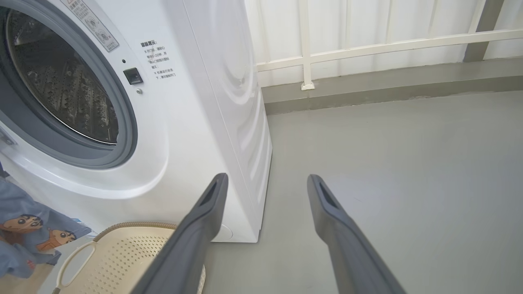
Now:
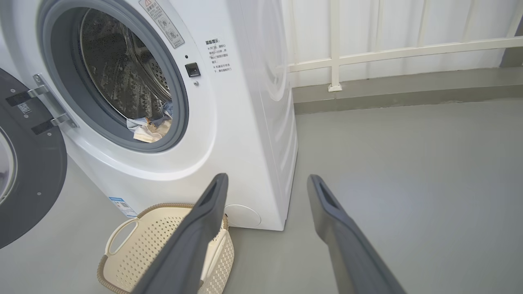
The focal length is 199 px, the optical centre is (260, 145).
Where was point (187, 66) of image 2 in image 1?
[126, 72]
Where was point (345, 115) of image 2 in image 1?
[318, 113]
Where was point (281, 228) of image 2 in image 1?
[255, 239]
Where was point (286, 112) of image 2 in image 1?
[255, 114]
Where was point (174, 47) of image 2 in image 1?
[108, 50]
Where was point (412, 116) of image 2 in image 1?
[383, 113]
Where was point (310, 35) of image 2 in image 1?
[280, 33]
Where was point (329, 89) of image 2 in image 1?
[302, 87]
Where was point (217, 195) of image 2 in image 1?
on the gripper
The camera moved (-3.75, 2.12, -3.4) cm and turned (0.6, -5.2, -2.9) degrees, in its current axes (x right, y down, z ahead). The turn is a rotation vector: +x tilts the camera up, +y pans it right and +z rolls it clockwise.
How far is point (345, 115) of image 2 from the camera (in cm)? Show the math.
In image 1: (318, 113)
Lens distortion: small
With the camera's turn undone = (318, 113) rotated by (-0.6, 5.2, 2.9) degrees = (340, 118)
Shift in x = 340 - 345 = -5 px, too small to triangulate
Estimated depth ≈ 99.1 cm
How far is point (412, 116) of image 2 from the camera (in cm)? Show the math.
In image 1: (383, 113)
Lens distortion: small
With the camera's turn undone = (383, 113) rotated by (-0.6, 5.2, 2.9) degrees = (411, 120)
Shift in y = 120 - 116 = 4 px, too small to triangulate
Estimated depth ≈ 85.5 cm
